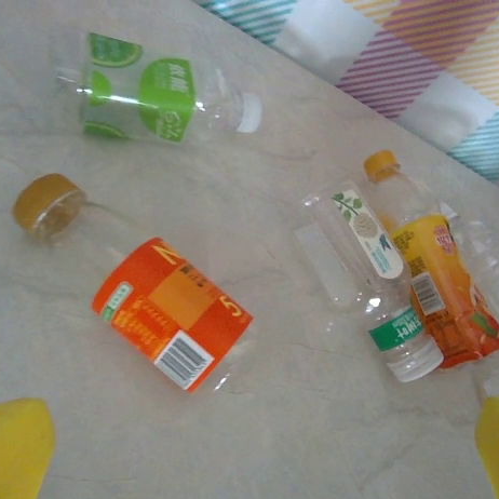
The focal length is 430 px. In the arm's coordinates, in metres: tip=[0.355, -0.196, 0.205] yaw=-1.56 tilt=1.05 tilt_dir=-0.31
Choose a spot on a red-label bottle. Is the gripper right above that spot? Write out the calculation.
Red-label bottle: at (172, 327)
Going straight down, the gripper lands at: (104, 469)
Error right in the image ≈ 0.013 m
Error up in the image ≈ 0.066 m
Image right, in the arm's axes = (cos(yaw), sin(yaw)) = (cos(-1.56), sin(-1.56)) = (0.011, -1.000)
Image up, in the arm's axes = (-sin(yaw), cos(yaw)) = (1.000, 0.011)
Move = error right * image right + error up * image up = 0.013 * (0.011, -1.000) + 0.066 * (1.000, 0.011) = (0.066, -0.012) m
New position = tip + move = (0.355, -0.196) + (0.066, -0.012) = (0.421, -0.208) m
Length of the move = sqrt(0.066^2 + (-0.012)^2) = 0.067 m
Lined up (within 0.02 m)? 0.067 >= 0.02, so no
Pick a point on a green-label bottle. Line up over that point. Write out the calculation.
Green-label bottle: at (143, 92)
Going straight down, the gripper lands at: (104, 469)
Error right in the image ≈ -0.025 m (measured in the arm's xy plane; from this camera angle, the point appears right of the landing spot)
Error up in the image ≈ 0.228 m
Image right, in the arm's axes = (cos(yaw), sin(yaw)) = (cos(-1.56), sin(-1.56)) = (0.011, -1.000)
Image up, in the arm's axes = (-sin(yaw), cos(yaw)) = (1.000, 0.011)
Move = error right * image right + error up * image up = -0.025 * (0.011, -1.000) + 0.228 * (1.000, 0.011) = (0.228, 0.028) m
New position = tip + move = (0.355, -0.196) + (0.228, 0.028) = (0.583, -0.168) m
Length of the move = sqrt(0.228^2 + 0.028^2) = 0.230 m
Lined up before moving (within 0.02 m)? 0.230 >= 0.02, so no
